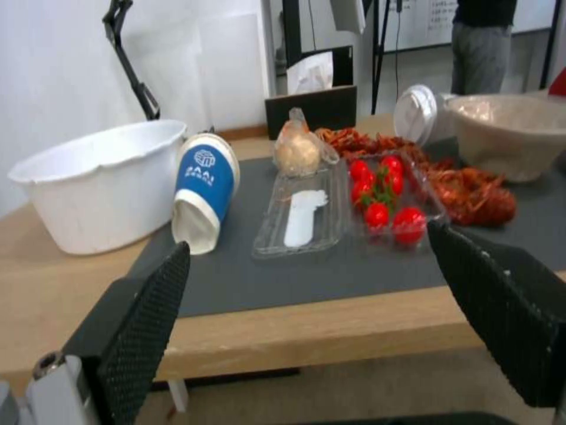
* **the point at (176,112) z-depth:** 83.3 centimetres.
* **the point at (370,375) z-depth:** 106.3 centimetres.
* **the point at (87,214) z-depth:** 36.8 centimetres.
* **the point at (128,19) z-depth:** 76.6 centimetres.
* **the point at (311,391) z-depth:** 104.5 centimetres.
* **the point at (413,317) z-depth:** 23.5 centimetres.
